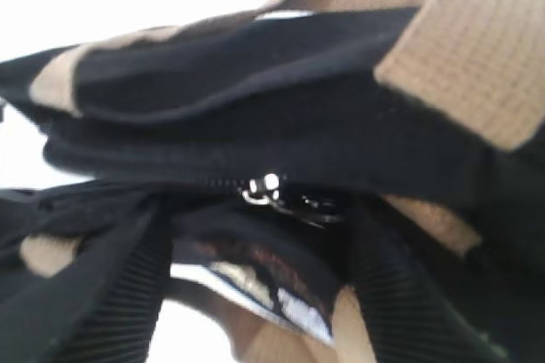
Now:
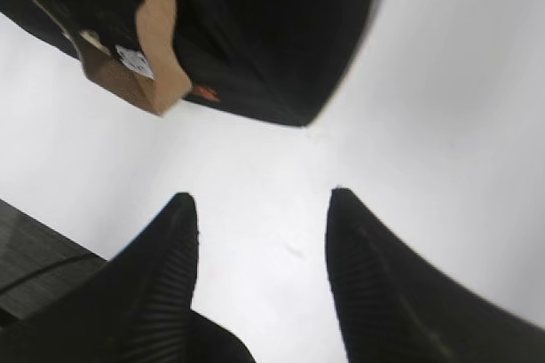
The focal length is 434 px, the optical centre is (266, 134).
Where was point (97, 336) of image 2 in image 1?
on the gripper
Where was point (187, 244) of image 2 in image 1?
on the gripper
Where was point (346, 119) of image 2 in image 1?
out of view
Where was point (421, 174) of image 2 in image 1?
out of view
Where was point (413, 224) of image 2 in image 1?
out of view
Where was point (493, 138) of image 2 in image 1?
out of view
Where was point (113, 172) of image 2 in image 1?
out of view
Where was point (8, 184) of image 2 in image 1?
out of view
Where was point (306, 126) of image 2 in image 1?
out of view
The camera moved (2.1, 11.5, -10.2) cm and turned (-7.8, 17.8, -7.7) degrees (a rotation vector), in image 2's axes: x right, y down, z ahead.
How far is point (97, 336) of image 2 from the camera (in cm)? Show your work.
Match in image 1: it moves with the camera, so can't triangulate
Estimated depth ≈ 5.9 cm
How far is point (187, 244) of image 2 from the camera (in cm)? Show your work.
Match in image 1: it moves with the camera, so can't triangulate
Estimated depth ≈ 10.6 cm
